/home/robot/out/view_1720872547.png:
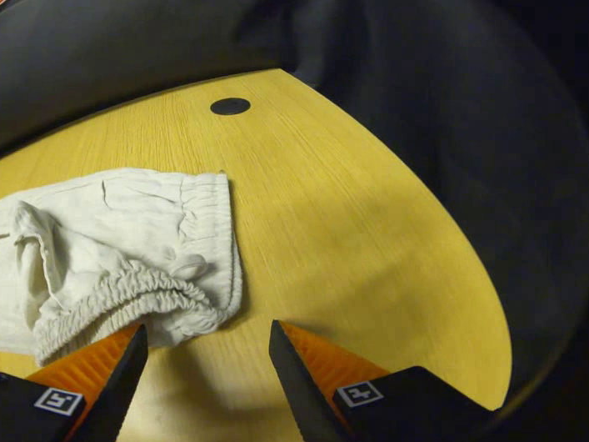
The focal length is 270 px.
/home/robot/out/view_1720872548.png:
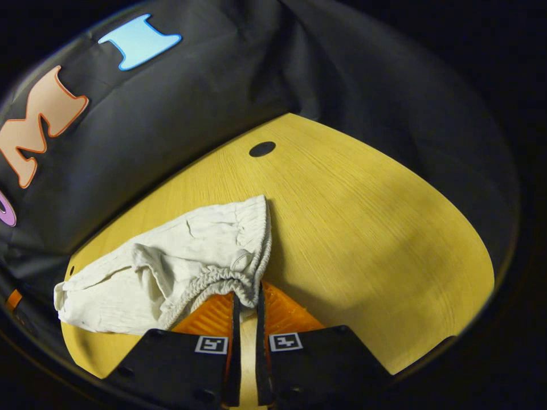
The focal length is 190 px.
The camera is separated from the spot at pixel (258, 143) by 352 mm.
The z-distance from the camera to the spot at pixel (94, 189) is 292 mm.
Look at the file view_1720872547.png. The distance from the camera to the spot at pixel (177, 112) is 309 mm.
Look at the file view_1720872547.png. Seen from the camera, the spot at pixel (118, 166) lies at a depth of 240 mm.
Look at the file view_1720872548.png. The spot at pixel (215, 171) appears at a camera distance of 337 mm.
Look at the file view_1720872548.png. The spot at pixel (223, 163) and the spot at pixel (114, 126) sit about 273 mm from each other.
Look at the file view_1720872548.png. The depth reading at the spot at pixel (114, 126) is 238 mm.
